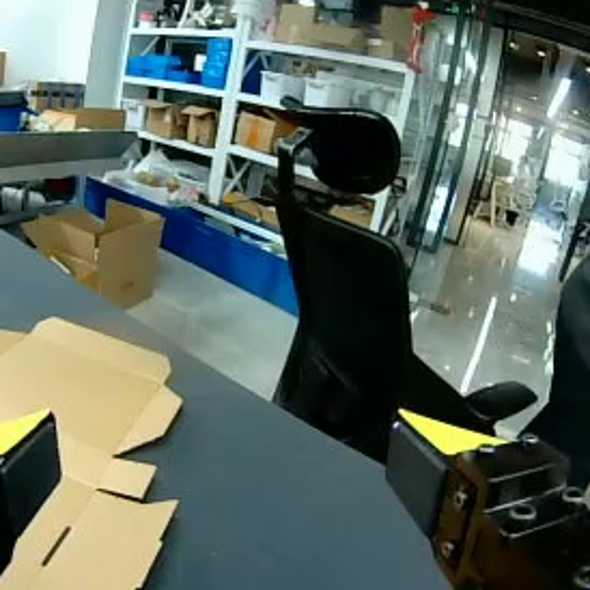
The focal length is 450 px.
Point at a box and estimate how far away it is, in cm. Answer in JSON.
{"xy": [106, 253], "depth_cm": 188.5}
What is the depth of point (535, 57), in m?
3.470
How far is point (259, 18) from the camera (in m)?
2.576
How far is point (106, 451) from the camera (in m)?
0.392
